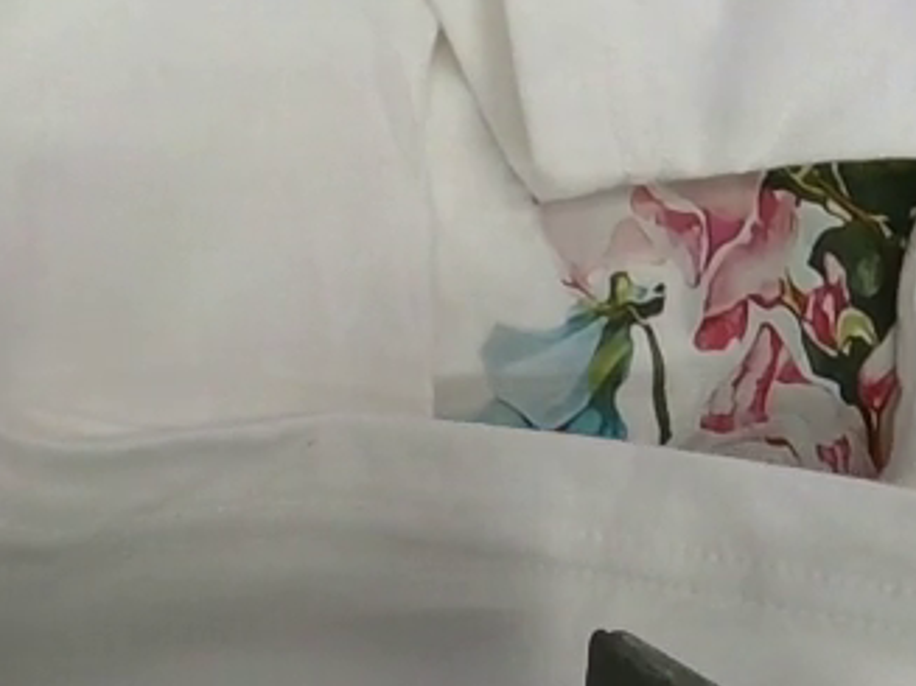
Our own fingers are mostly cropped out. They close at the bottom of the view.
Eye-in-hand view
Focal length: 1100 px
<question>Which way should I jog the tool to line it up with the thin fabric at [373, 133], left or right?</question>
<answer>right</answer>
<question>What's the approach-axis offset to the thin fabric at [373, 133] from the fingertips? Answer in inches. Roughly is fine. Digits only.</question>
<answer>3</answer>
